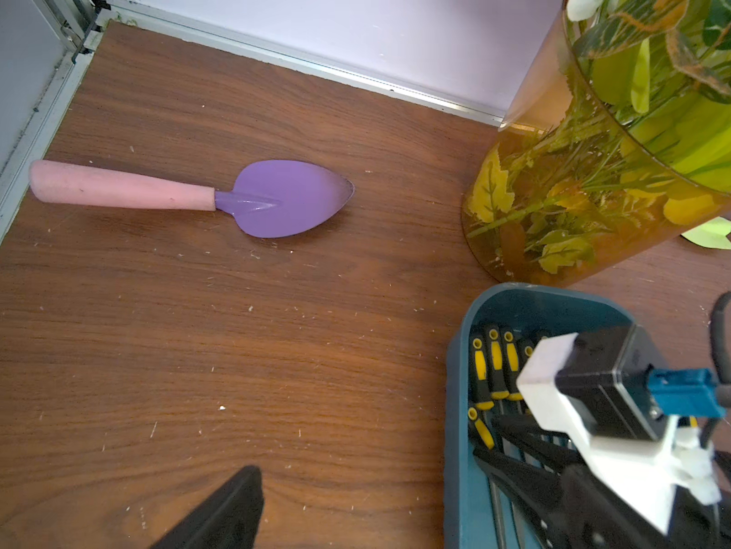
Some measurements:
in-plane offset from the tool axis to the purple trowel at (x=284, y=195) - Left by 11 cm, up by 4 cm
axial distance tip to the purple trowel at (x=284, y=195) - 23 cm
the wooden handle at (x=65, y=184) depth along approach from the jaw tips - 16 cm
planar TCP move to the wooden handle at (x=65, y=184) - Left by 24 cm, up by 6 cm
